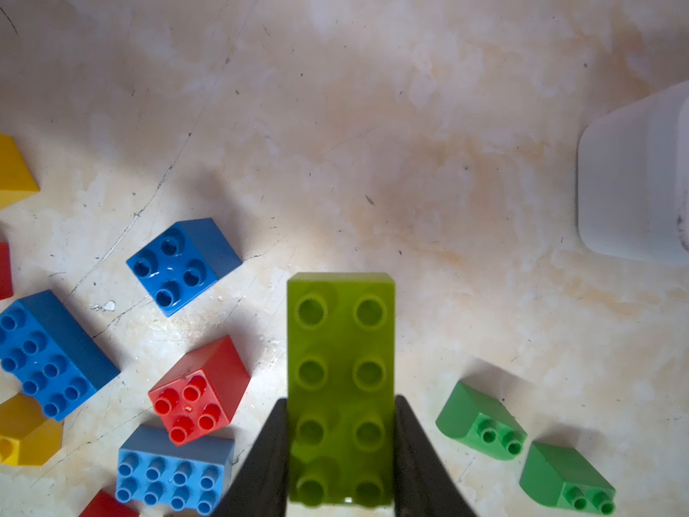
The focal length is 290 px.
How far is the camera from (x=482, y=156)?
0.17 m

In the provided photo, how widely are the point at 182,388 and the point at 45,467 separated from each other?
0.15 m

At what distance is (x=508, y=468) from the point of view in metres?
0.20

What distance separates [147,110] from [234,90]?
0.05 m

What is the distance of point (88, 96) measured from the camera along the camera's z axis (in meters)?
0.15

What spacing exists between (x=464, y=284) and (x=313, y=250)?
9.4 cm

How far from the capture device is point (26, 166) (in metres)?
0.15

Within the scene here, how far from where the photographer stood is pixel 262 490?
62 mm

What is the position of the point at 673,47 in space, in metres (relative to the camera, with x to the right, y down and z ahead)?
(0.181, -0.109, 0.166)

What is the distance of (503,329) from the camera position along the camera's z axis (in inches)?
7.38

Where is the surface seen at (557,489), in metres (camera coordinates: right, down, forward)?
(0.124, 0.126, 0.177)

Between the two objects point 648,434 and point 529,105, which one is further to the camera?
point 648,434

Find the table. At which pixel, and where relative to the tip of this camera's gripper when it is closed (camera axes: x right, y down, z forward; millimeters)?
(407, 134), offset (39, -115, 69)

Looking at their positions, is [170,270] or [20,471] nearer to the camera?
[170,270]

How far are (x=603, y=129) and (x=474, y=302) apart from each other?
10.8cm

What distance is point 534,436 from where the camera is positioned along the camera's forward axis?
201 millimetres

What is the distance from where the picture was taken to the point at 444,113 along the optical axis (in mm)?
165

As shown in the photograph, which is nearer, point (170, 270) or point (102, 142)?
point (170, 270)
